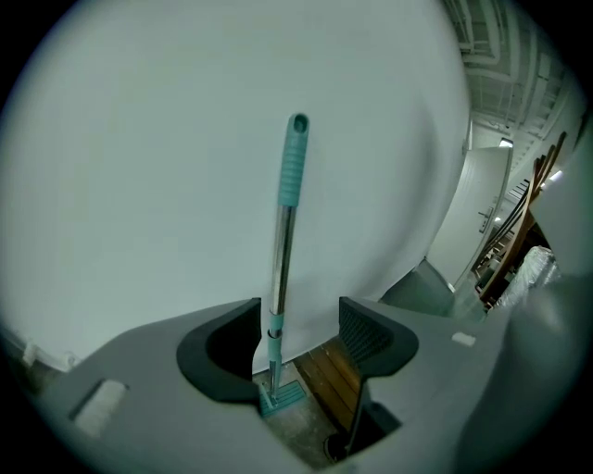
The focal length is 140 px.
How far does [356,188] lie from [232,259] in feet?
0.793

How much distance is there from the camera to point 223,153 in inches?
4.75

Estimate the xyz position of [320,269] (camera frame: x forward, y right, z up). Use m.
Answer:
(0.302, 0.050, -0.078)

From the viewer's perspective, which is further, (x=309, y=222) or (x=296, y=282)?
(x=296, y=282)

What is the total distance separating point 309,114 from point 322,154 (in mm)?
55

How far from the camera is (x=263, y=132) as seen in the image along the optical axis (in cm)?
12.7

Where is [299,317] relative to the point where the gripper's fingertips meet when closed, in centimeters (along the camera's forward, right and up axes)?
(26.5, -0.2, -18.8)

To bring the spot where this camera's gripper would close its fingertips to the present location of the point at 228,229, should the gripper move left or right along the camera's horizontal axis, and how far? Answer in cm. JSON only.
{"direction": "left", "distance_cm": 9.5}

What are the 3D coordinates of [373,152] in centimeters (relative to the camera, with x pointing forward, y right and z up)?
(21.8, 14.1, 15.4)

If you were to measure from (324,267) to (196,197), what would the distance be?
10.63 inches

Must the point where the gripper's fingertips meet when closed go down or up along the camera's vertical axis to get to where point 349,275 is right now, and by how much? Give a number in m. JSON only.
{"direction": "down", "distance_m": 0.069}

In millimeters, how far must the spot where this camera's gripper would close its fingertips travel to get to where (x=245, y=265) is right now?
130

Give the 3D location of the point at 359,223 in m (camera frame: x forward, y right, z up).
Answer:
(0.297, 0.140, 0.025)

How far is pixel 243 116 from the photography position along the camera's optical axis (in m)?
0.108

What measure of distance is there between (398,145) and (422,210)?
0.456 m

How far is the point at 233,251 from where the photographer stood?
0.183 metres

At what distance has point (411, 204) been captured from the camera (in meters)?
0.408

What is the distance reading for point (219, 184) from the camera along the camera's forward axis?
135 millimetres

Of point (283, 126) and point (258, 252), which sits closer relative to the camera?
point (283, 126)

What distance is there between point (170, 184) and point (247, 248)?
124mm

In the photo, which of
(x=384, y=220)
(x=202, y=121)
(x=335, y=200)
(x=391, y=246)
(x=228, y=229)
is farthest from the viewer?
(x=391, y=246)

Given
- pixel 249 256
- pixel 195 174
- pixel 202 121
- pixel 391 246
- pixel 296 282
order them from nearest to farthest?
pixel 202 121, pixel 195 174, pixel 249 256, pixel 296 282, pixel 391 246

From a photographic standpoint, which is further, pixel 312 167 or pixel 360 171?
pixel 360 171

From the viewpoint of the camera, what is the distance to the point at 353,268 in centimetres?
38.8

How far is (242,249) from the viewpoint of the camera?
189 millimetres

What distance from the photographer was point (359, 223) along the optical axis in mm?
295

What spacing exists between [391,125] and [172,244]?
0.414m
